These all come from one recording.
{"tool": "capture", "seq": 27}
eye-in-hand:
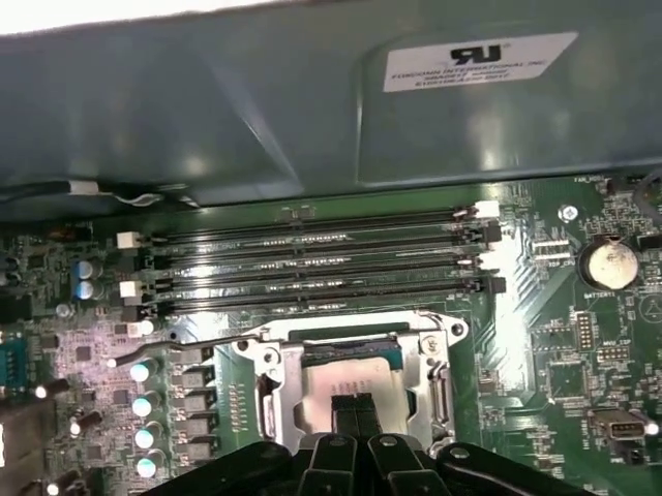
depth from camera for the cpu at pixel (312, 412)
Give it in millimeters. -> ~172 mm
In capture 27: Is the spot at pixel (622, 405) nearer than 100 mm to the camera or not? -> No
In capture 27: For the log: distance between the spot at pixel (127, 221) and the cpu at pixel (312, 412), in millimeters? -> ~119 mm
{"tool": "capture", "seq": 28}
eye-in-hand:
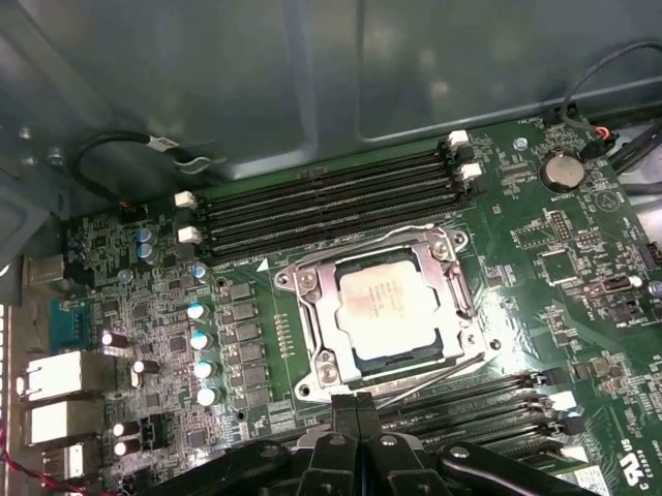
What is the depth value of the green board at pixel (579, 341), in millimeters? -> ~197 mm
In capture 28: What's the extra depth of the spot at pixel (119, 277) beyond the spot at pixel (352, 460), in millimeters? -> ~115 mm
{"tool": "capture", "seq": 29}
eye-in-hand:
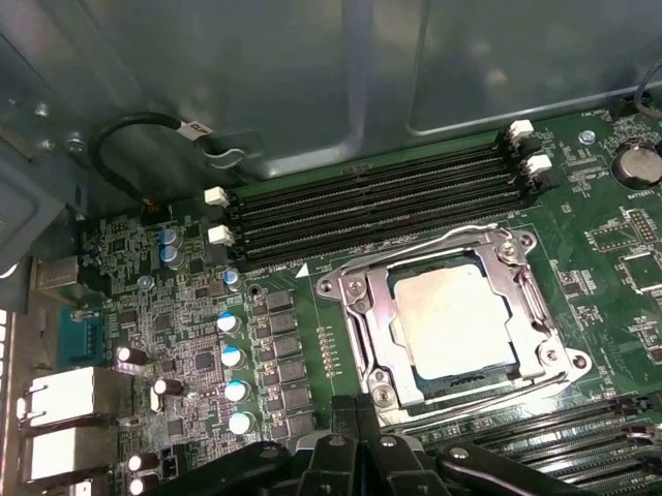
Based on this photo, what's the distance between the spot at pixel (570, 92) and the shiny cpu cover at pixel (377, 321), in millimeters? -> ~149 mm
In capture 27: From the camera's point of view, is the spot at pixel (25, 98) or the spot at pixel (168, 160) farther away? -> The spot at pixel (168, 160)
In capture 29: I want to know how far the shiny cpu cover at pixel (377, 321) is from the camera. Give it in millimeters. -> ~172 mm
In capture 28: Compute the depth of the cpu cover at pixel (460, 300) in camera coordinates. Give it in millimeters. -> ~201 mm
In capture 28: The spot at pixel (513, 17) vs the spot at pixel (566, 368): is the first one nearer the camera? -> Yes
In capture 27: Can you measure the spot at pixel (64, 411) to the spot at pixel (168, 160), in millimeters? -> ~139 mm
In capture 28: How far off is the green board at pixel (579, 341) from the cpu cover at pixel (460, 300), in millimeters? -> ~60 mm
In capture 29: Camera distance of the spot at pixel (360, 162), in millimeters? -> ~209 mm
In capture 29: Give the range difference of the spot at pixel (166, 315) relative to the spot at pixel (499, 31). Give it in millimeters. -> ~28 mm
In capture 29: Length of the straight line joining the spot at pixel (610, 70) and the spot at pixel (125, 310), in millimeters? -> ~253 mm
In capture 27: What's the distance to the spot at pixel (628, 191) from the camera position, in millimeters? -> ~176 mm
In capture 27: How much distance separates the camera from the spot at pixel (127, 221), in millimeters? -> ~186 mm
